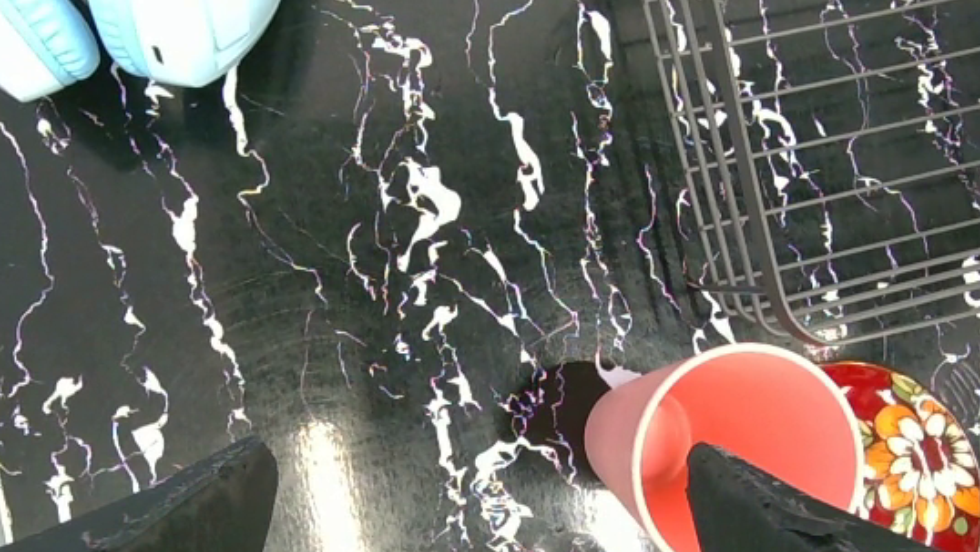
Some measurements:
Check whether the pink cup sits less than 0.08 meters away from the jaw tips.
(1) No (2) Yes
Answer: 1
